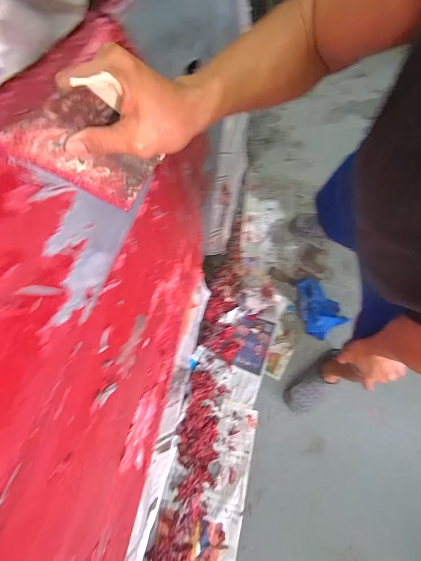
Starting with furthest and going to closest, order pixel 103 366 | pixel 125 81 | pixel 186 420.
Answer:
pixel 186 420, pixel 103 366, pixel 125 81

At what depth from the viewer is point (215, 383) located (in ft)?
3.322

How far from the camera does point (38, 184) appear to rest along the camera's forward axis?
0.237m

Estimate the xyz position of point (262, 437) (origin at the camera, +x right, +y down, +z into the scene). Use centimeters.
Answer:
(19.0, 54.0, 92.9)

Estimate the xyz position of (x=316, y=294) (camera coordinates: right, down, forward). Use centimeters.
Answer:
(44.3, 5.0, 103.6)

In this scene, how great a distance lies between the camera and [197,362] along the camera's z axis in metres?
1.039

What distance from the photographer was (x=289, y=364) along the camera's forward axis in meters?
1.005

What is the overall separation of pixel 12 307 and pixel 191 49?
556 millimetres

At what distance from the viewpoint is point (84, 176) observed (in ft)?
0.865

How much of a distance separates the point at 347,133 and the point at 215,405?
1638 millimetres

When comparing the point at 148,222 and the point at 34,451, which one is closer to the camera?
the point at 34,451

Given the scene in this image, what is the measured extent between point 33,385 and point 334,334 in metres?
1.012

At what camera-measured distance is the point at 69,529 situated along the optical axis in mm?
325

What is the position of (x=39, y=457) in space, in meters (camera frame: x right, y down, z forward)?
(-0.149, 0.156, 0.258)

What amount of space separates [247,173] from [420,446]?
4.566ft

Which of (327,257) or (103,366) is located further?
(327,257)

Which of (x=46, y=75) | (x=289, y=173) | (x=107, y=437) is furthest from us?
(x=289, y=173)

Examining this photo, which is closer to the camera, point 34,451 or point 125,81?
point 125,81

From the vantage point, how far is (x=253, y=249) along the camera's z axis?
1.191 m

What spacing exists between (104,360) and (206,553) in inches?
35.42

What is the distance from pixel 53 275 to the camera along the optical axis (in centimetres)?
25.0

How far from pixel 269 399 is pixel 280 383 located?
7.1cm

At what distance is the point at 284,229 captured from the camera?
1226 mm
